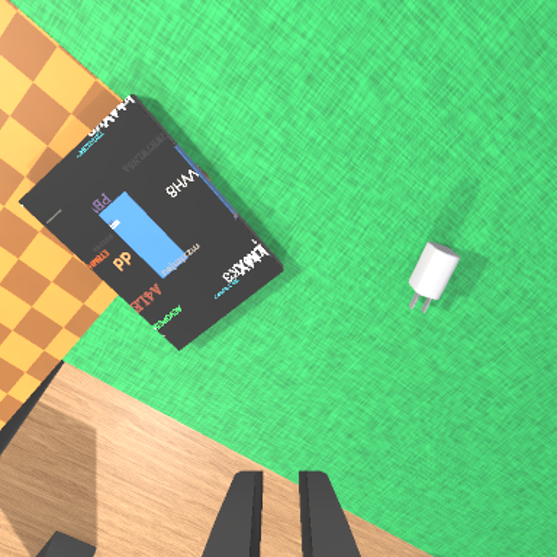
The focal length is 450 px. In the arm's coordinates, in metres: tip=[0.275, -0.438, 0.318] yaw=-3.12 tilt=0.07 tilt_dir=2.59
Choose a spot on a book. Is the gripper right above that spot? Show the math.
Book: at (153, 225)
Spot straight below the gripper: (261, 222)
Offset right in the image ≈ -0.092 m
Offset up in the image ≈ 0.004 m
Image right, in the arm's axes = (cos(yaw), sin(yaw)) = (cos(-3.12), sin(-3.12)) = (-1.000, -0.022)
Image up, in the arm's axes = (-sin(yaw), cos(yaw)) = (0.022, -1.000)
Move = offset right · image right + offset up · image up = -0.092 · (-1.000, -0.022) + 0.004 · (0.022, -1.000) = (0.092, -0.002) m
Goal = tip + move = (0.275, -0.438) + (0.092, -0.002) = (0.367, -0.440) m
Distance to move = √(0.092² + (-0.002)²) = 0.092 m
Lined up (within 0.02 m)? 0.092 ≥ 0.02, so no
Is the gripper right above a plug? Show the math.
Plug: at (432, 273)
Spot straight below the gripper: (261, 222)
Offset right in the image ≈ 0.148 m
Offset up in the image ≈ -0.040 m
Image right, in the arm's axes = (cos(yaw), sin(yaw)) = (cos(-3.12), sin(-3.12)) = (-1.000, -0.022)
Image up, in the arm's axes = (-sin(yaw), cos(yaw)) = (0.022, -1.000)
Move = offset right · image right + offset up · image up = 0.148 · (-1.000, -0.022) + (-0.040) · (0.022, -1.000) = (-0.149, 0.037) m
Goal = tip + move = (0.275, -0.438) + (-0.149, 0.037) = (0.126, -0.401) m
Distance to move = √((-0.149)² + 0.037²) = 0.154 m
Lined up (within 0.02 m)? 0.154 ≥ 0.02, so no
